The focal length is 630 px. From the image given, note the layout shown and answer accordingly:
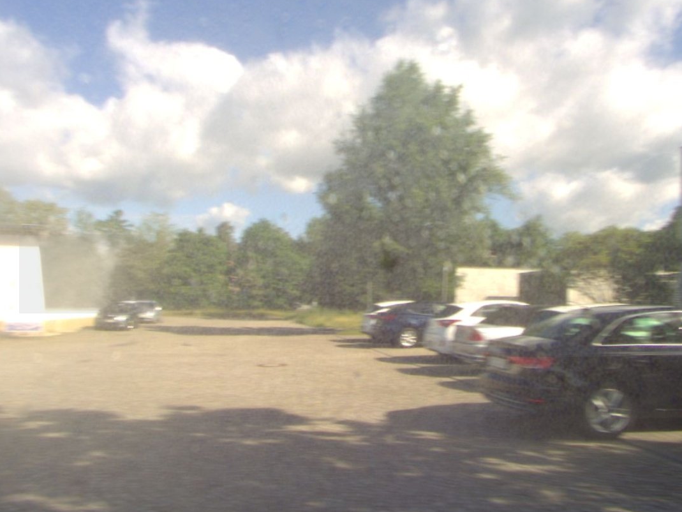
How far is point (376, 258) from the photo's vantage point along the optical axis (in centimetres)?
2591

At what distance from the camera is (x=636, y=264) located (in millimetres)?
20336

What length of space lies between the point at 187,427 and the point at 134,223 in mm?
69967

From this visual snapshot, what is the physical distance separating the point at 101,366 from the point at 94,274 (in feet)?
74.2

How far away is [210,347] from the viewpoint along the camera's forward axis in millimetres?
20348

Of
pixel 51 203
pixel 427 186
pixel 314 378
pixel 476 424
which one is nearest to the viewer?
pixel 476 424

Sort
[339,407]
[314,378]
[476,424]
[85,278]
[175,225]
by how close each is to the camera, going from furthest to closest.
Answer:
[175,225] > [85,278] > [314,378] > [339,407] > [476,424]

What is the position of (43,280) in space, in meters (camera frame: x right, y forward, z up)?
(-12.57, 26.33, -0.99)

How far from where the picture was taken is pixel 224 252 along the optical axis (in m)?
78.3

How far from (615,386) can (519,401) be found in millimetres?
1059

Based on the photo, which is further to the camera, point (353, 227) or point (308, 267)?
point (308, 267)

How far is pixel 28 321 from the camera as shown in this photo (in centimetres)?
2353

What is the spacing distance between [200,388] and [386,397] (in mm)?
3610

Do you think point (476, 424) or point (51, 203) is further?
point (51, 203)

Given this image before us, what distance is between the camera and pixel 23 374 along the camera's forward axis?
13547 mm

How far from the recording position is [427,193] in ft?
96.4

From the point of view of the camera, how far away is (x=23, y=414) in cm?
917

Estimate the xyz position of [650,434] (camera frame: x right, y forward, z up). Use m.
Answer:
(3.54, 7.04, -1.96)

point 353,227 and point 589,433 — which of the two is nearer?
point 589,433

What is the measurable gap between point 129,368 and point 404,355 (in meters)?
7.26

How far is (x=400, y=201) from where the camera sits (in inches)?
1097

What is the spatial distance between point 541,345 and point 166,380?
318 inches

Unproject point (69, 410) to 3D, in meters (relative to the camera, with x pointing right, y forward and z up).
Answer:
(-4.22, 9.50, -2.29)
